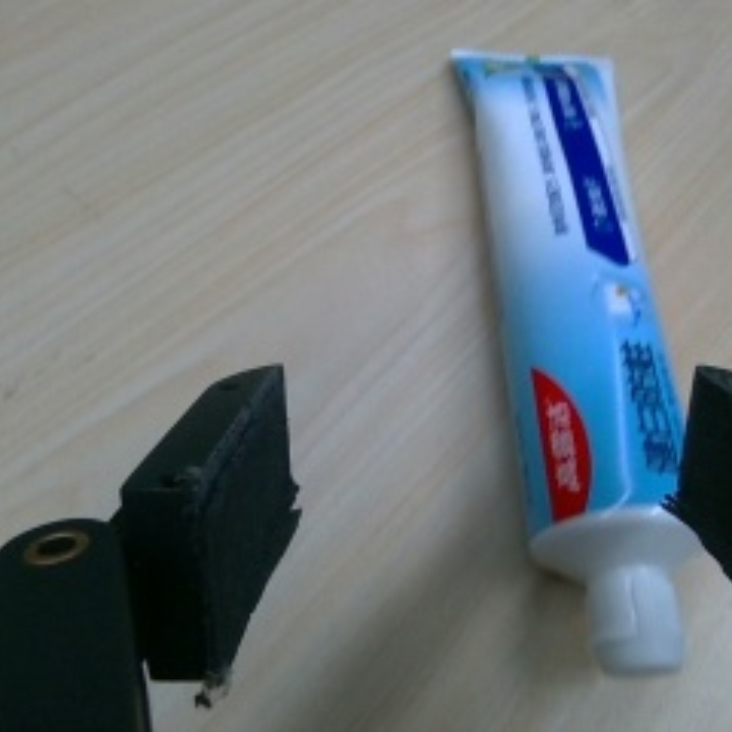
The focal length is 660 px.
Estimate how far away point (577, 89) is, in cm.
21.4
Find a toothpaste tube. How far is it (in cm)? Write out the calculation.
Location: (590, 376)
Edge pixels: (508, 370), (662, 345)
Apparent size = sqrt((662 - 508)^2 + (370 - 345)^2) = 156 px
Actual size ≈ 3.5 cm
Distance from the camera = focal length * actual size / apparent size = 660 * 3.5 / 156 = 14.8 cm
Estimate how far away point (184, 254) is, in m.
0.192
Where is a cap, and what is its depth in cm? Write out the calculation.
Location: (638, 642)
Edge pixels: (635, 565), (635, 672)
Apparent size = 672 - 565 = 107 px
Actual size ≈ 1.9 cm
Distance from the camera = focal length * actual size / apparent size = 660 * 1.9 / 107 = 11.7 cm
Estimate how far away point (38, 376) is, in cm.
16.9
